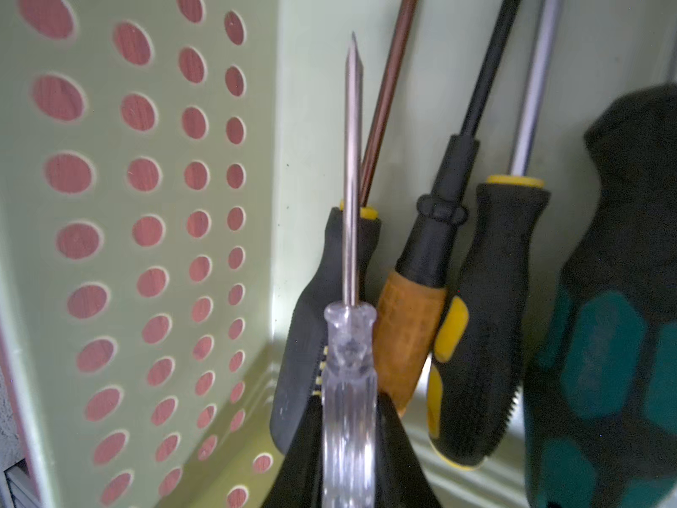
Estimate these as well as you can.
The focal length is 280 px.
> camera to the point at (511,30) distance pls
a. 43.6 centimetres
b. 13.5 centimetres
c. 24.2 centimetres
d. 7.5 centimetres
d.
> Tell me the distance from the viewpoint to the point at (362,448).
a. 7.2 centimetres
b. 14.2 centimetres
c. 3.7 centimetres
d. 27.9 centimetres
a.
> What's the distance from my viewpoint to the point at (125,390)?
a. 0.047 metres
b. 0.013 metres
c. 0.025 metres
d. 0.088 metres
d.
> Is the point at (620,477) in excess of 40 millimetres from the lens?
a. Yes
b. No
a.
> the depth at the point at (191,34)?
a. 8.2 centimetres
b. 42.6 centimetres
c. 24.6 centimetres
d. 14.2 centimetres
a.
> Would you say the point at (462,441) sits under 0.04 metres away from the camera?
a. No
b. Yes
a.
